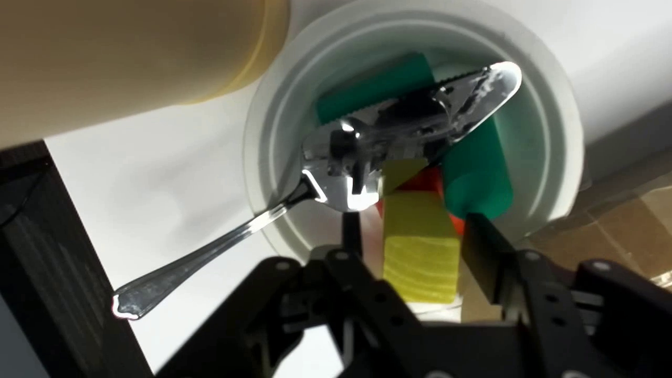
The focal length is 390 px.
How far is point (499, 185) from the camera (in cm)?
16.4
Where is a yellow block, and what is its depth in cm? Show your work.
Location: (421, 263)
Endpoints: (384, 247), (459, 247)
Size in the image = 459 - 384 = 75 px
True size ~ 2.8 cm
Depth = focal length * true size / size in the image = 390 * 2.8 / 75 = 14.6 cm
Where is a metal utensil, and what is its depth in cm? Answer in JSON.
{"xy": [350, 146], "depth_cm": 18.4}
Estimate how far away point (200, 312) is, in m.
0.296
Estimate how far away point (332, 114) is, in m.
0.193
